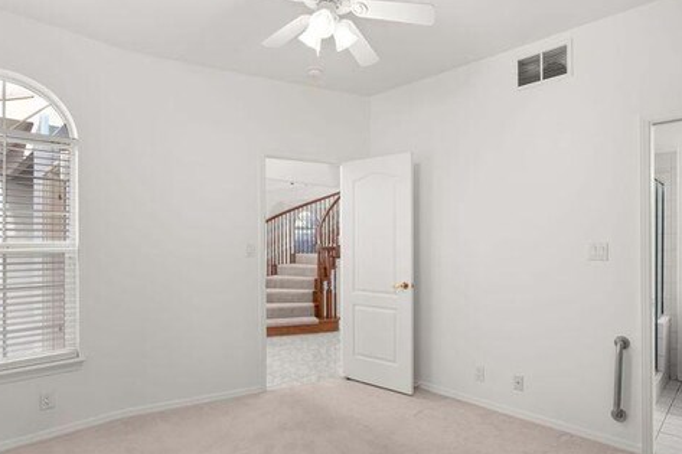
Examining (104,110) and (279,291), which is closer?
(104,110)

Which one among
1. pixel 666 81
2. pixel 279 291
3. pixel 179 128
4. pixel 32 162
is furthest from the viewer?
pixel 279 291

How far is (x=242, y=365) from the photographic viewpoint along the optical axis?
12.9 feet

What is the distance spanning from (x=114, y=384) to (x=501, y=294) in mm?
2923

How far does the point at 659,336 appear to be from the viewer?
3787mm

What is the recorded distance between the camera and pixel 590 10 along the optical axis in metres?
2.79

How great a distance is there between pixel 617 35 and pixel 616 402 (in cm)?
229

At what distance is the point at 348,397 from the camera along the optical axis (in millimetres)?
3828

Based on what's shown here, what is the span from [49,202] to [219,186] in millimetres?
1175

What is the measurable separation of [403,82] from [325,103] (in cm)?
75

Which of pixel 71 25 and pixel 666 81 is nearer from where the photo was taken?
pixel 666 81

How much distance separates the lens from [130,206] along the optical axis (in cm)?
354

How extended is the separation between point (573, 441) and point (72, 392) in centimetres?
335

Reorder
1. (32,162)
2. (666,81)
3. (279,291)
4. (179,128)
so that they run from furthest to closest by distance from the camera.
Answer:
(279,291) > (179,128) > (32,162) > (666,81)

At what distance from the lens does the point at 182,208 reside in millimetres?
3747

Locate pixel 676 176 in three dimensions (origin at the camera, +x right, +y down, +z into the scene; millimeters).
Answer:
(3150, -473, 4121)

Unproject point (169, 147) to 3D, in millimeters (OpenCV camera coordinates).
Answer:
(-1326, -614, 3716)

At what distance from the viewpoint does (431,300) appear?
3943 millimetres

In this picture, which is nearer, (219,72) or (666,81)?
(666,81)

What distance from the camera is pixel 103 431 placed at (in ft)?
10.5

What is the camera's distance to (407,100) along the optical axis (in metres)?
4.20

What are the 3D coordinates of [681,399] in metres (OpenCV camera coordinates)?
(2.81, 1.43, 3.57)

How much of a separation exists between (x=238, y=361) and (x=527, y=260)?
2483 millimetres
